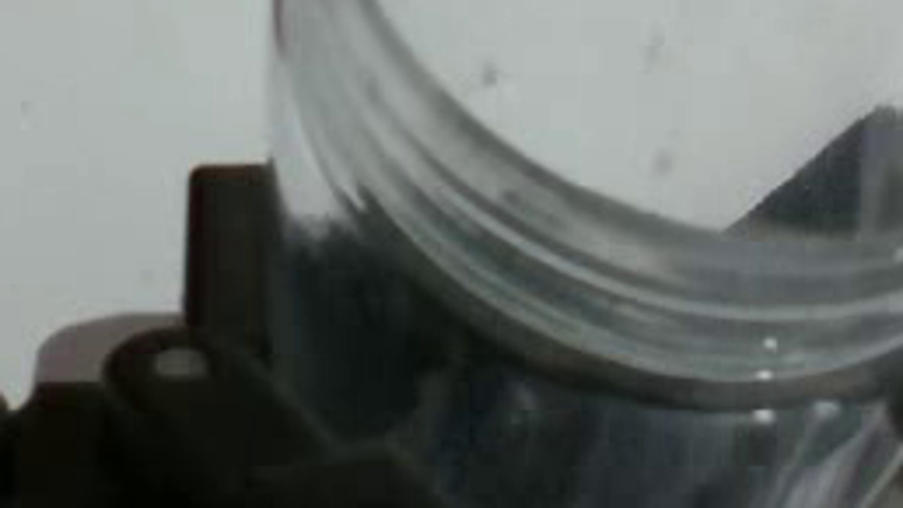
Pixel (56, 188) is 0 centimetres above the table.
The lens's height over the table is 27 centimetres.
